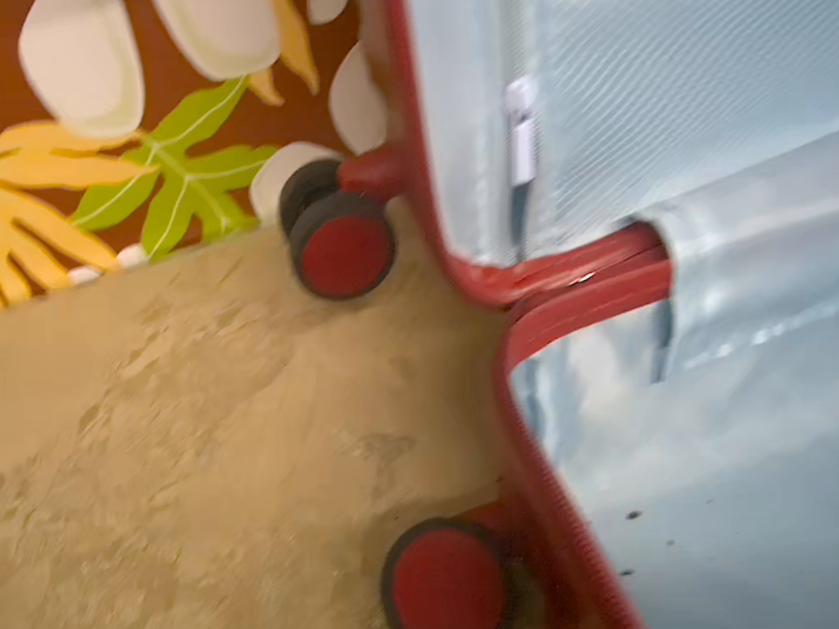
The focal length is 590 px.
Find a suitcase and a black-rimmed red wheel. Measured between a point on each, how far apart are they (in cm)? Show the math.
Suitcase: pixel (791, 98), depth ~ 23.6 cm
Black-rimmed red wheel: pixel (449, 598), depth ~ 23.5 cm
Offset across the image ~ 23.4 cm
Depth offset = 23.6 - 23.5 = 0.1 cm
Straight-line distance = sqrt(offset across the image**2 + depth offset**2) = sqrt(23.4**2 + 0.1**2) = 23.4 cm
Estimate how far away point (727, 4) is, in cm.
21.2
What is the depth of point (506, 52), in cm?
20.5
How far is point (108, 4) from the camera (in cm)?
41.3
